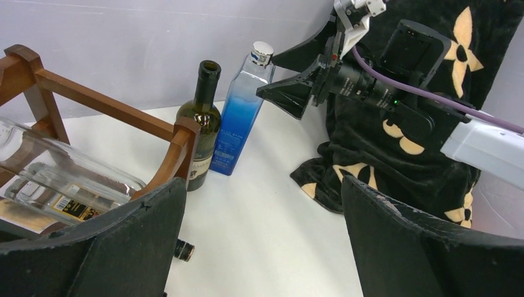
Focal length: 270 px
From the viewpoint of this photo, the bottle located at (253, 77) is 41.1 cm away.
The bottle located at (253, 77) has a width of 5.8 cm.
